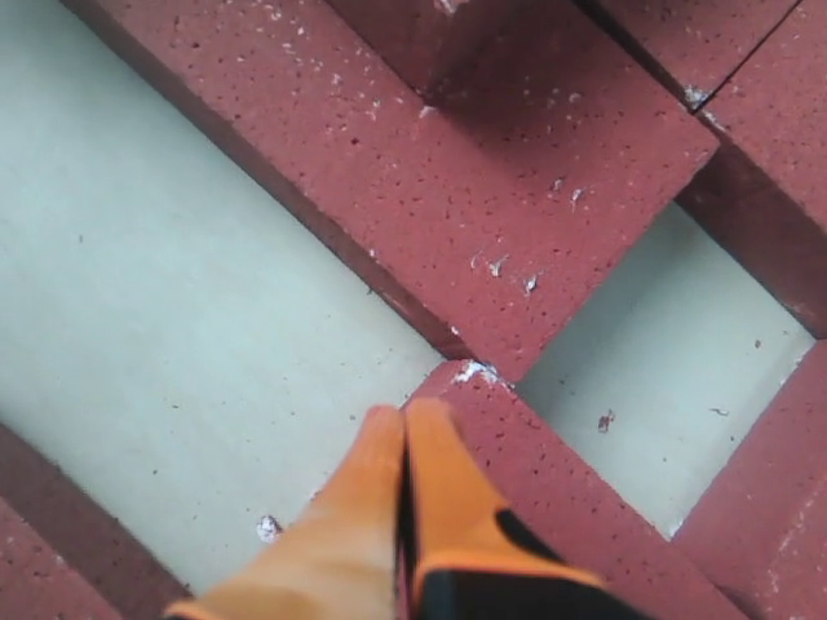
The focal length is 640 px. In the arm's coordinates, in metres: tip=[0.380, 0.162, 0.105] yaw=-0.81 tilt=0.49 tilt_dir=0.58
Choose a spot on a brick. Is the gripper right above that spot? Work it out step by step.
Brick: at (763, 552)
Where the gripper would land: (372, 406)
Gap right in the picture ≈ 0.126 m
Gap up in the picture ≈ -0.041 m
Picture right, in the arm's axes = (cos(yaw), sin(yaw)) = (cos(-0.81), sin(-0.81)) = (0.689, -0.724)
Picture up, in the arm's axes = (-sin(yaw), cos(yaw)) = (0.724, 0.689)
Move = gap right × picture right + gap up × picture up = 0.126 × (0.689, -0.724) + (-0.041) × (0.724, 0.689) = (0.057, -0.119) m
Goal = tip + move = (0.380, 0.162) + (0.057, -0.119) = (0.437, 0.043) m
Length of the move = √(0.057² + (-0.119)²) = 0.132 m
Lined up (within 0.02 m)? 0.132 ≥ 0.02, so no
